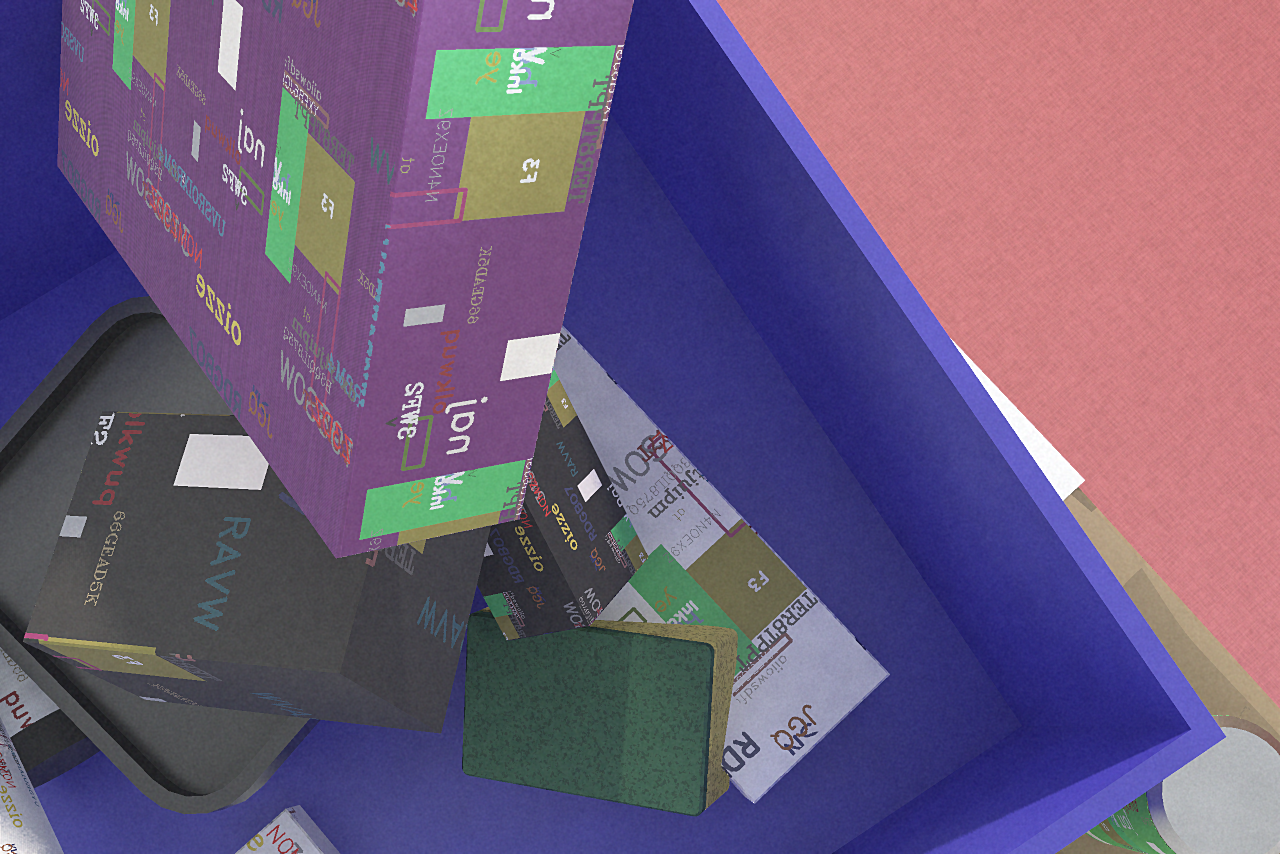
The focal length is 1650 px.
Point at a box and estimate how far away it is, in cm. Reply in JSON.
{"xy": [244, 587], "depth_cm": 51.2}
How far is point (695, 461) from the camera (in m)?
0.714
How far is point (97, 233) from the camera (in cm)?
70.5
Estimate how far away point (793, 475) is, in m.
0.713
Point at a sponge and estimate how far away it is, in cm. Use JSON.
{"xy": [602, 711], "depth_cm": 62.1}
